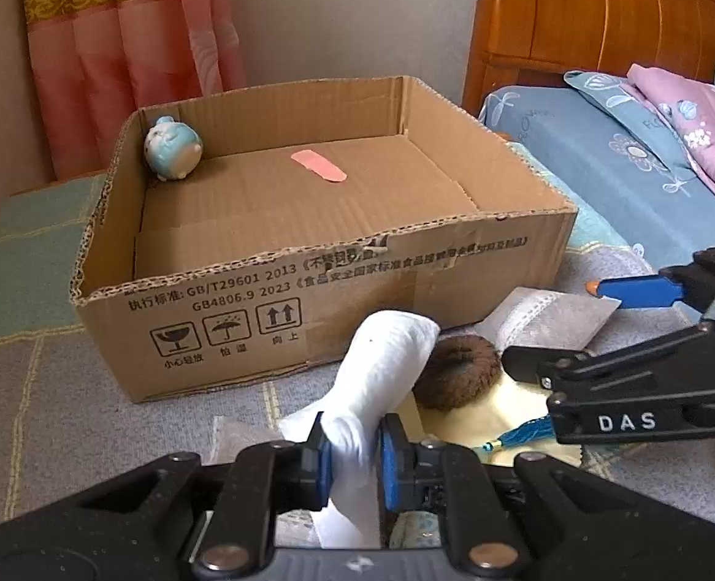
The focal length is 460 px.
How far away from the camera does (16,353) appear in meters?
0.231

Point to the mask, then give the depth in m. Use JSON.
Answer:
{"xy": [549, 320], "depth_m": 0.228}

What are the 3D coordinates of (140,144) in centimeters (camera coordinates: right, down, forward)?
(-18.2, -12.5, 34.0)

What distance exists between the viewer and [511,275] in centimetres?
24.1

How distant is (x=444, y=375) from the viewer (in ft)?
0.733

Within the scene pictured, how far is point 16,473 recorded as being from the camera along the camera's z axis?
0.578 ft

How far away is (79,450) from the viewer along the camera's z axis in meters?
0.192

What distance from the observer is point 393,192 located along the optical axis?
1.134 feet

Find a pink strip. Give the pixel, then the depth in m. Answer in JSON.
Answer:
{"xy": [319, 165], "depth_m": 0.373}

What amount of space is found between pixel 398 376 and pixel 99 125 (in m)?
0.638

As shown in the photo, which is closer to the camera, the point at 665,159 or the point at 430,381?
the point at 430,381

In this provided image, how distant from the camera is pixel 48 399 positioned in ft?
0.692

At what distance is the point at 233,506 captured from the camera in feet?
0.233

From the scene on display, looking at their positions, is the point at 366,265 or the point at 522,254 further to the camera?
the point at 522,254

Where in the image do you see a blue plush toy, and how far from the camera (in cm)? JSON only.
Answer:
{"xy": [173, 146], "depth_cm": 32.6}

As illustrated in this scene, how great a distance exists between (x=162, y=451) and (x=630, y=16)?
1449mm

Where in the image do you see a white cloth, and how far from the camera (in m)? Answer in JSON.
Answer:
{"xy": [389, 357], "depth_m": 0.156}

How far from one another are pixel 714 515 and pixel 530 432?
128 millimetres

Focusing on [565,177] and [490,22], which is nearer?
[565,177]

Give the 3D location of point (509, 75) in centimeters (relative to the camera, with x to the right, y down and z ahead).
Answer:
(37.2, -53.5, 99.4)

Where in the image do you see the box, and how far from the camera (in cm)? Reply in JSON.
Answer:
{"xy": [303, 296], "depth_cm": 20.2}

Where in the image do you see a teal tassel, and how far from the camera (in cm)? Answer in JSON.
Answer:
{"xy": [524, 434], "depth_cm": 19.5}

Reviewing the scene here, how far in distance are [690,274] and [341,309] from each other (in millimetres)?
187
